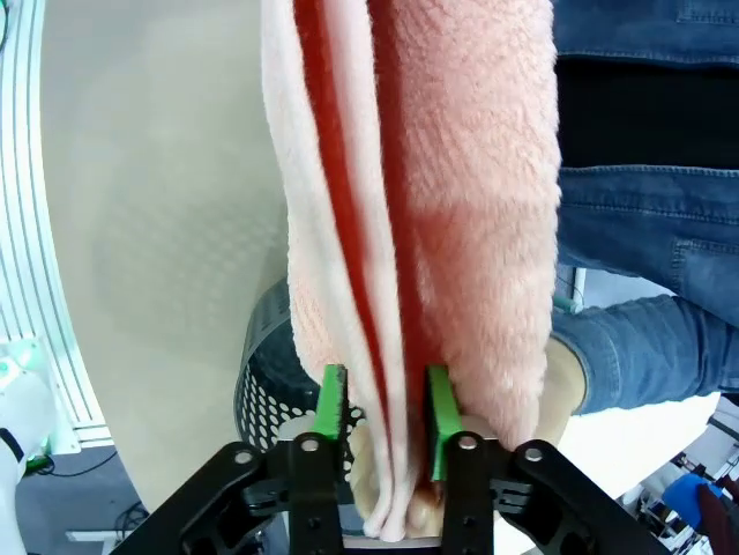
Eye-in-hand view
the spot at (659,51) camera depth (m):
0.27
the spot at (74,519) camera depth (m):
1.50
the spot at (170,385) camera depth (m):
0.52
